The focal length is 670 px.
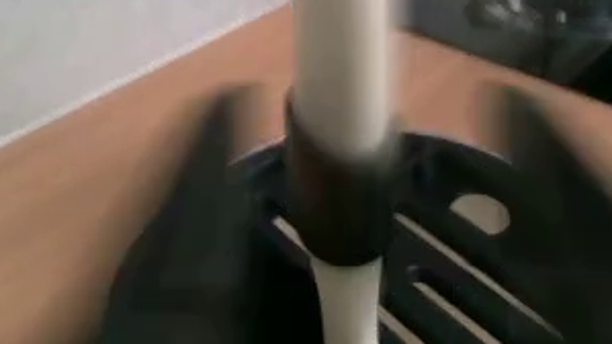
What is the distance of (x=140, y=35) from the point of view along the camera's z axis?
63.6 centimetres

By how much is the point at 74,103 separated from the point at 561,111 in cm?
43.2

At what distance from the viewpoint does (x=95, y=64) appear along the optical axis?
2.014 ft

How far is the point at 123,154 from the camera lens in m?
0.54

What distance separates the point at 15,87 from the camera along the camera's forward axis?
0.57 meters

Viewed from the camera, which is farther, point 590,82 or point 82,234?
point 590,82

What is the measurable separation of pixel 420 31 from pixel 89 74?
0.33 m

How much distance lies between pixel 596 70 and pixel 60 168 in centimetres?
46.5

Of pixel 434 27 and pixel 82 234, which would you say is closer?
pixel 82 234

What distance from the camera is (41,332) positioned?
15.97 inches

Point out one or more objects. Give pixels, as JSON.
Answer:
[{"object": "utensil", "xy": [344, 25]}]

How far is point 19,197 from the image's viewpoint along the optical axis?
0.50 meters

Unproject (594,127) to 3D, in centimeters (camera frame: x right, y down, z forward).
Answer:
(23.2, -3.6, 52.7)

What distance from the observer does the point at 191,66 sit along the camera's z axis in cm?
64.2

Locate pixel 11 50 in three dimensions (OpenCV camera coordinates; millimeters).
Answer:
(-248, -103, 553)

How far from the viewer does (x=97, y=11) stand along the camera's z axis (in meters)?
0.59

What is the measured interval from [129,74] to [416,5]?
30.9cm
